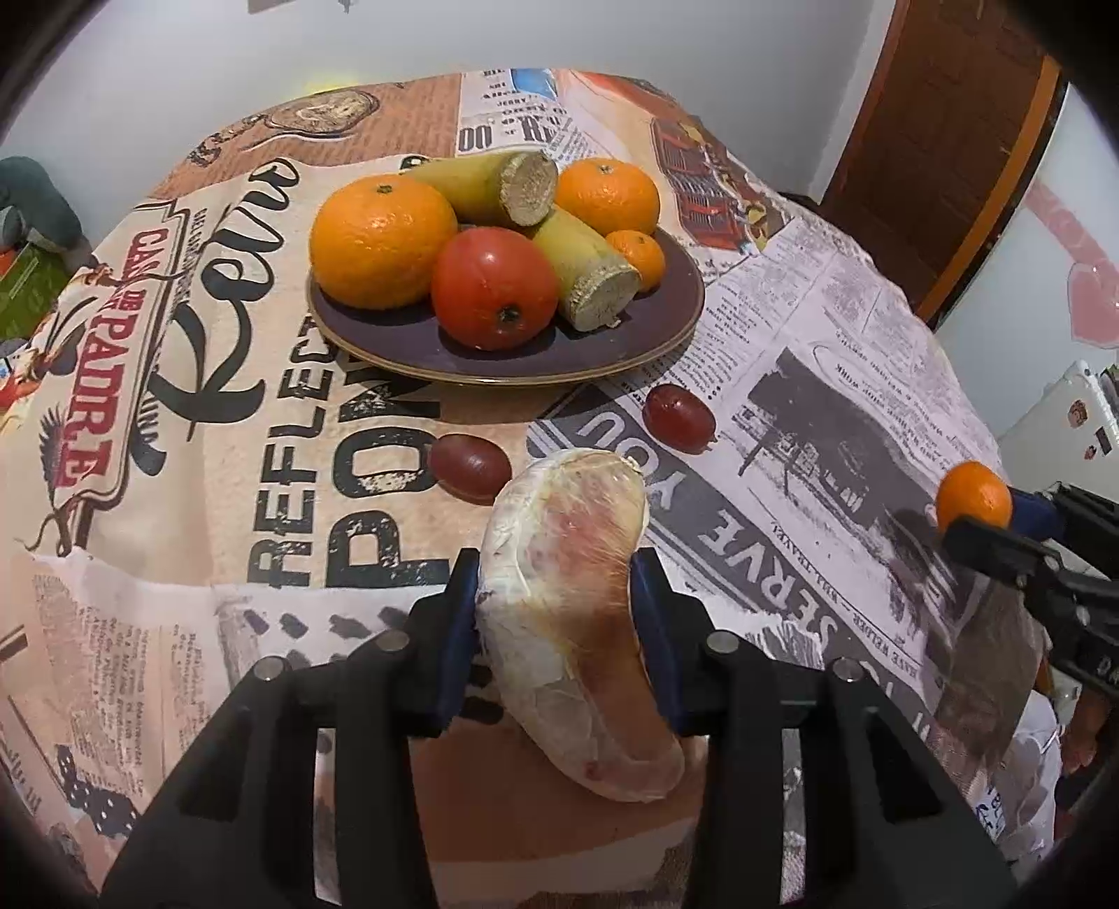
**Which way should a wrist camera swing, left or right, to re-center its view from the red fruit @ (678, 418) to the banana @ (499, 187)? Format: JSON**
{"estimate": "left"}

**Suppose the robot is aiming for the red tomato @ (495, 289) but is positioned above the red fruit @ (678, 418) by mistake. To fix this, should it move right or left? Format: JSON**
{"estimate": "left"}

